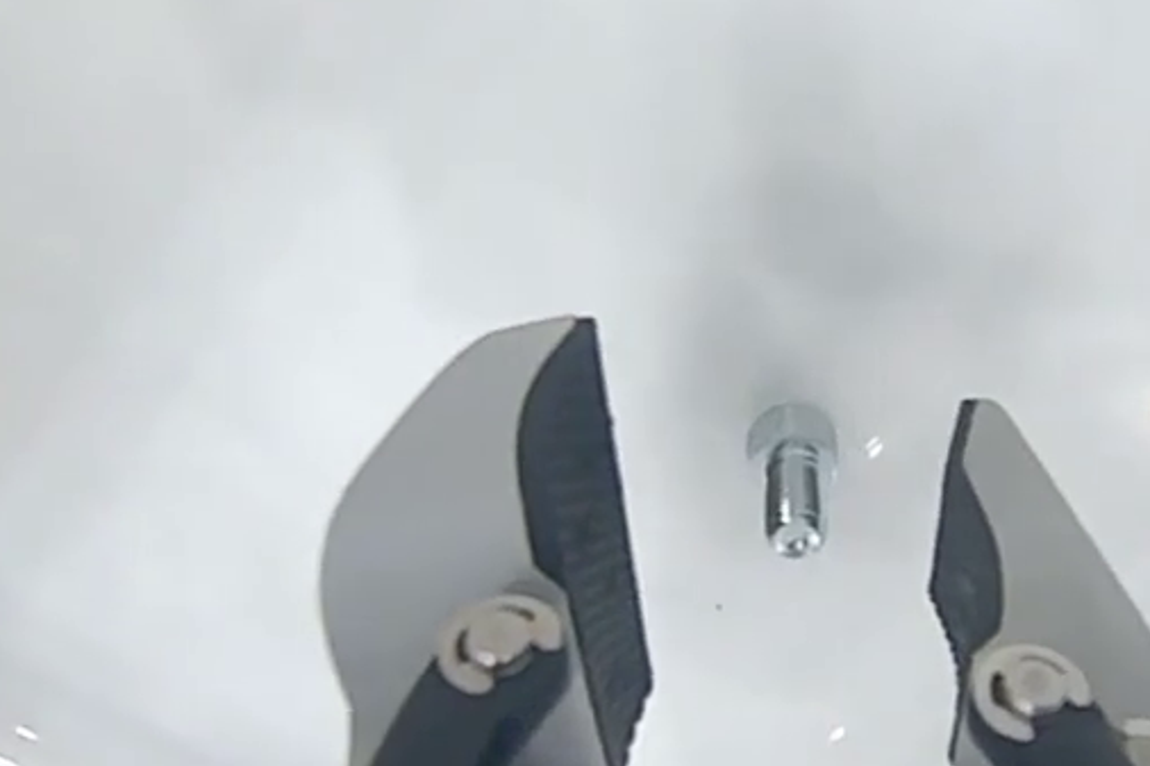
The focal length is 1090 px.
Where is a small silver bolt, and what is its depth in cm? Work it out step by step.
Position in the image: (792, 487)
Endpoints: (792, 403), (792, 558)
Span in the image = 558 - 403 = 155 px
True span ≈ 2.2 cm
Depth = focal length * true span / span in the image = 1090 * 2.2 / 155 = 15.5 cm
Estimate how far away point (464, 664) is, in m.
0.09
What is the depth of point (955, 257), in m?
0.14
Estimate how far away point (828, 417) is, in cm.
15.6
